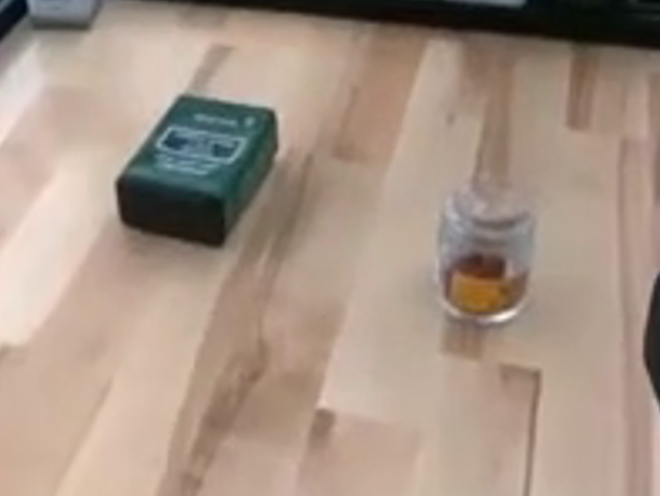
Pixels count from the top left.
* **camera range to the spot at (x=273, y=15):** 71.1cm
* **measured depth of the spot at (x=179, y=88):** 64.3cm
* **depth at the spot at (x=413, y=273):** 52.7cm
